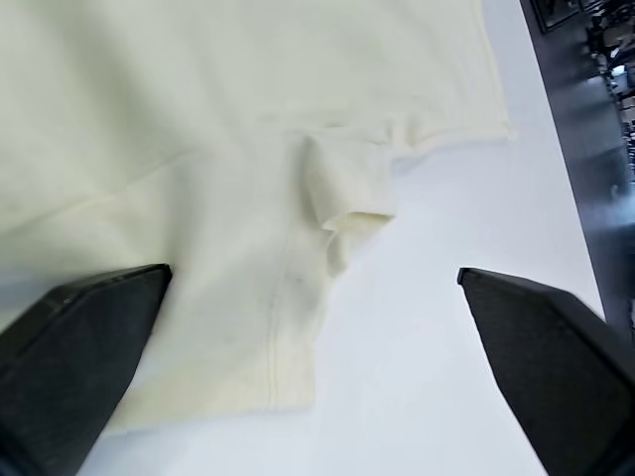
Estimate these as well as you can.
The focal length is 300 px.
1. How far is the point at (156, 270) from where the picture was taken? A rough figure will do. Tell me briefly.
The point at (156, 270) is at a depth of 9 centimetres.
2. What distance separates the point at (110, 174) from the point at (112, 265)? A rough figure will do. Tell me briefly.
Between the point at (110, 174) and the point at (112, 265), the distance is 3 centimetres.
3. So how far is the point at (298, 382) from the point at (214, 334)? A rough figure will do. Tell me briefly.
As the crow flies, the point at (298, 382) to the point at (214, 334) is 4 centimetres.
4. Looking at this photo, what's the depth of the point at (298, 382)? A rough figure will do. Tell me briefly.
The point at (298, 382) sits 11 centimetres from the camera.
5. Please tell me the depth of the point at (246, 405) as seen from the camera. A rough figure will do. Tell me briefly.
The distance between the lens and the point at (246, 405) is 10 centimetres.
